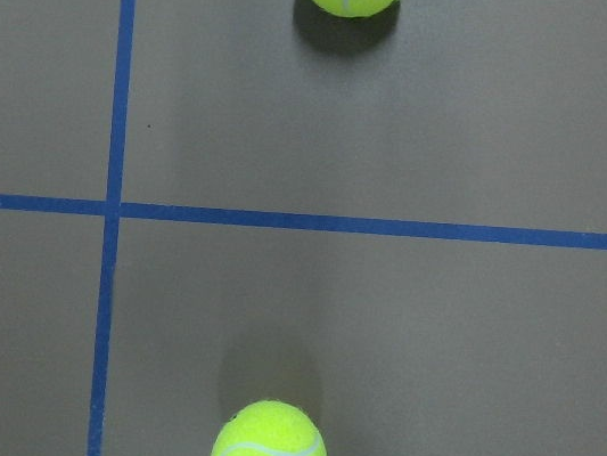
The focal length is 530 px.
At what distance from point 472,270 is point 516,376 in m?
0.074

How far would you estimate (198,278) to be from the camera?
0.352 meters

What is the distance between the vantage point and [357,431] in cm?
34.6

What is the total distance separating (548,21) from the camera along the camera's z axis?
1.111 feet

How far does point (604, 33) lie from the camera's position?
337 millimetres

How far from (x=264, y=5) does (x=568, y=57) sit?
0.656ft

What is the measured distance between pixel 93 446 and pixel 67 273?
4.70 inches

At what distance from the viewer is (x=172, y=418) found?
35.3 cm

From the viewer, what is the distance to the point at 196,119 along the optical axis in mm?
352

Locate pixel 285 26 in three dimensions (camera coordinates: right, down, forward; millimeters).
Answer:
(-12, -133, 349)

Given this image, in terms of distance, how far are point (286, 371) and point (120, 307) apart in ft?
0.395

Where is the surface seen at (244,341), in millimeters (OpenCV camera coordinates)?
(-40, 76, 350)

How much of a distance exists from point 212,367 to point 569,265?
0.243 m

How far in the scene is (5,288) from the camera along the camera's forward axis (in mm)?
360

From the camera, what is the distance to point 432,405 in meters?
0.343

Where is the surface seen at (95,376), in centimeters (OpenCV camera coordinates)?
(-14.2, 10.1, 35.6)

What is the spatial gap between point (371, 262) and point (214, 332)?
0.115m

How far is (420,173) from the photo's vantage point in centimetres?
34.3
